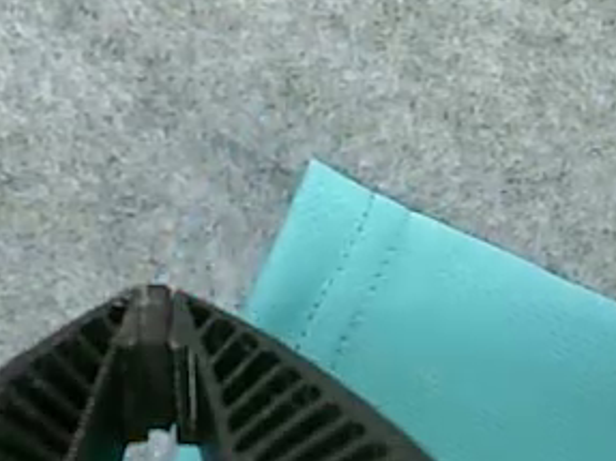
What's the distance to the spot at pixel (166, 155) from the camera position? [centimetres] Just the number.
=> 16.8
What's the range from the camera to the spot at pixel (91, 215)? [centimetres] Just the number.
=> 16.3
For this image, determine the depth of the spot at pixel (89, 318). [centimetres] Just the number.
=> 12.1
